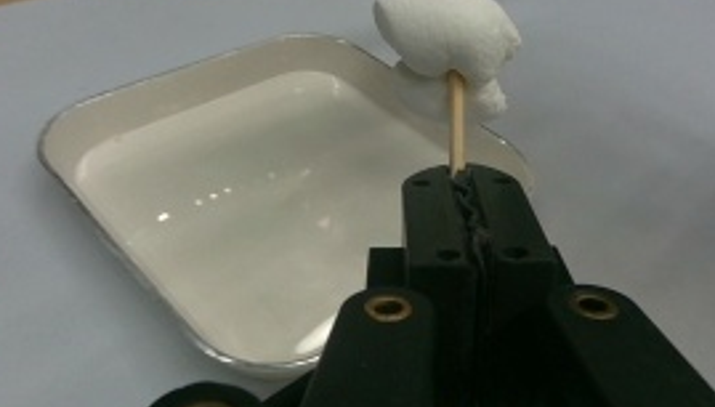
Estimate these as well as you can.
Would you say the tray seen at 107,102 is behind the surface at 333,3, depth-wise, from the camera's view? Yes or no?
No.

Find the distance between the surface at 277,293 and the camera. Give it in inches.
7.8 inches.

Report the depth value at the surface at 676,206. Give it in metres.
0.256 metres.

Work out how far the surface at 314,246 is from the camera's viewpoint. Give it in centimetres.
21.5 centimetres.

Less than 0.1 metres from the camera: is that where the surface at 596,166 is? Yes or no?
No.

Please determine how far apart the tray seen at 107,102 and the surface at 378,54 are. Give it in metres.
0.146 metres.

